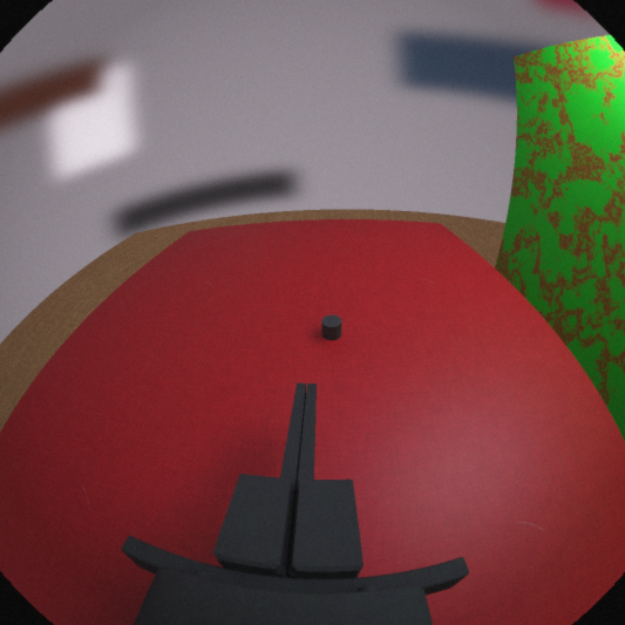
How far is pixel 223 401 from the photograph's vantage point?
180 mm

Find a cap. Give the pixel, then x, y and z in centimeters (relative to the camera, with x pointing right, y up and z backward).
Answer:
(331,327), at (1.7, -1.4, -22.5)

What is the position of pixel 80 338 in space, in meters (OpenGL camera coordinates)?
(-0.328, -0.037, -0.249)

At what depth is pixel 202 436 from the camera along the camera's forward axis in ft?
0.505

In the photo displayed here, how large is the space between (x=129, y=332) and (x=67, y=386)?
0.108 m

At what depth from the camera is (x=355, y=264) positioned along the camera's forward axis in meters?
0.366

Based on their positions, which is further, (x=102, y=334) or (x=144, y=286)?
(x=144, y=286)

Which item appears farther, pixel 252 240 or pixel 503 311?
pixel 252 240

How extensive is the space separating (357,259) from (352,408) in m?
0.260

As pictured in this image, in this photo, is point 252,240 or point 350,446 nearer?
point 350,446

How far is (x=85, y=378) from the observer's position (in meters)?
0.192

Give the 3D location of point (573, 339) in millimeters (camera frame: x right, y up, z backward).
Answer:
(536, -56, -317)

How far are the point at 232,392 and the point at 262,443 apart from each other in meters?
0.053

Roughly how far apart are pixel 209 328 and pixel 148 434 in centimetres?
13.2

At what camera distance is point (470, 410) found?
0.156 m

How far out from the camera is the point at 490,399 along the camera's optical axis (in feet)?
0.527

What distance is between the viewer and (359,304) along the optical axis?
280mm

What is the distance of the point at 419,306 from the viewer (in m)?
0.270
